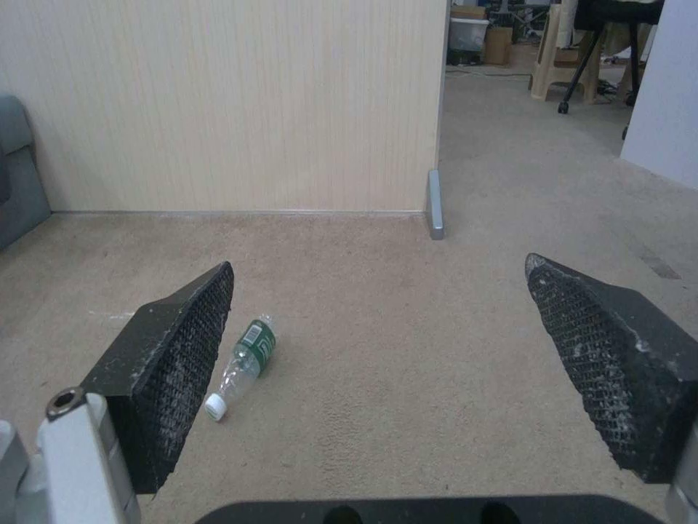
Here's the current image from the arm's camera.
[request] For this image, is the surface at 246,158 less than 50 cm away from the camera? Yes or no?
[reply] No
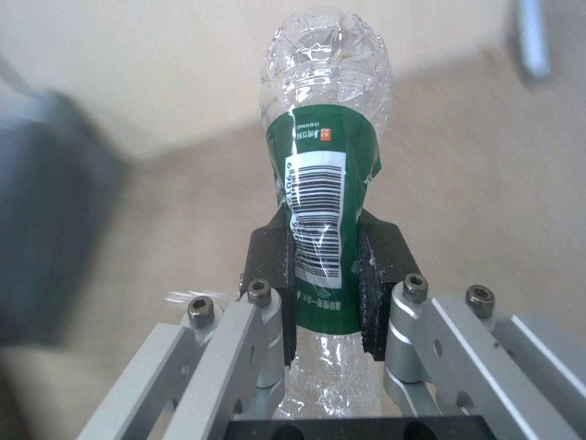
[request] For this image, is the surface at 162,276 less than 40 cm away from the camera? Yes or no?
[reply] No
